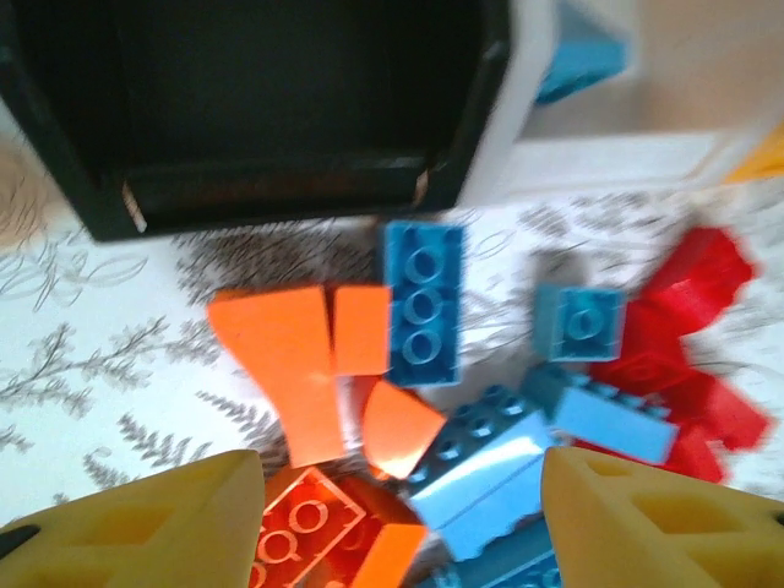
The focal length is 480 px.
Q: If you kept only the pixel columns with index below width / 2, would the part of the black bin located at (270, 203) still be visible?
a) yes
b) no
A: a
Q: Suppose a robot drags the black bin located at (270, 203) a little to the right. Relative to the image, is that toward the centre or away from the centre?
a) toward the centre
b) away from the centre
A: a
